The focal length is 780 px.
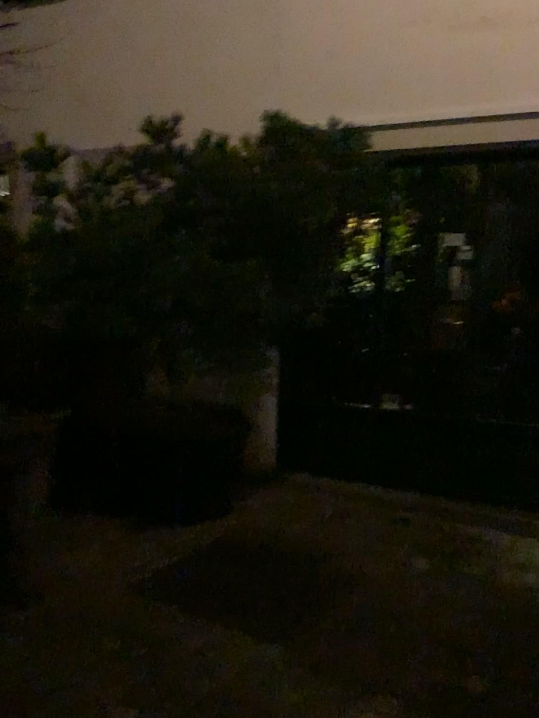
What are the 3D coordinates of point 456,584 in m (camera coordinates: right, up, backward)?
(0.84, -1.01, -3.51)

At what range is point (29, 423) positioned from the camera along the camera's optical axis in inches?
116

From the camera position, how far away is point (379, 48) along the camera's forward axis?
4312mm

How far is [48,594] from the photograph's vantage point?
3.12 meters

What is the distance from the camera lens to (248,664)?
2.74 m

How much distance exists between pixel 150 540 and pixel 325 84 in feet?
8.88

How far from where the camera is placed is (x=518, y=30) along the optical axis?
396cm

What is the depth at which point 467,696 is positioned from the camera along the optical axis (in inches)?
103

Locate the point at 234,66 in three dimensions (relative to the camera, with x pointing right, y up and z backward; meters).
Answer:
(-0.21, 1.76, -4.72)

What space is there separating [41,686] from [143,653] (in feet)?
1.30

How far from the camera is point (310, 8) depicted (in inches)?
177

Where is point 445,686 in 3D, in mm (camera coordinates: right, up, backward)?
(605, -1126, -2687)

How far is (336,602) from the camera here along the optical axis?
10.8 feet

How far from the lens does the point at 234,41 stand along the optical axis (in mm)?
4710

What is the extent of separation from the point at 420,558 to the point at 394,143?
2.22m

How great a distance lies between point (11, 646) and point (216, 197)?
6.72 feet
